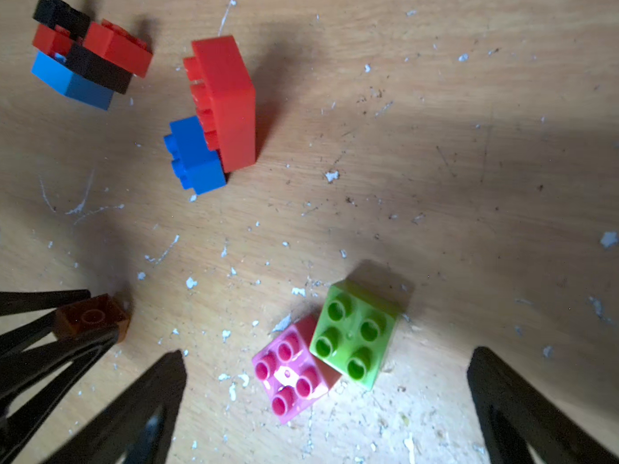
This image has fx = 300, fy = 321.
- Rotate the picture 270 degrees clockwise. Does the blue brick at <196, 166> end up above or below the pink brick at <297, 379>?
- below
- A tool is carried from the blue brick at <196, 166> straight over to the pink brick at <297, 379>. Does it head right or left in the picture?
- right
